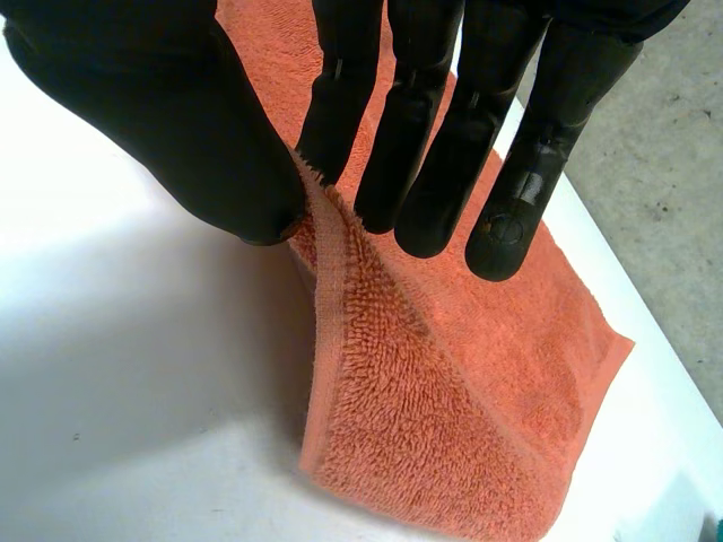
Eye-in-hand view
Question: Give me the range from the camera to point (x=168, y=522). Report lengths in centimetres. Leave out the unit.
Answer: 12.8

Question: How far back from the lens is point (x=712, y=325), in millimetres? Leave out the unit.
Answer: 539

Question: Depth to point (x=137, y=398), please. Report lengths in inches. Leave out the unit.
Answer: 5.4

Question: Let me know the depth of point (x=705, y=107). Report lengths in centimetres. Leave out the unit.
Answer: 52.3

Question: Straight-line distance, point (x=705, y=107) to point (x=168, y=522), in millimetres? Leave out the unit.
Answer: 666

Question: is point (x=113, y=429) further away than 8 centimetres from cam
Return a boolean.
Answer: true

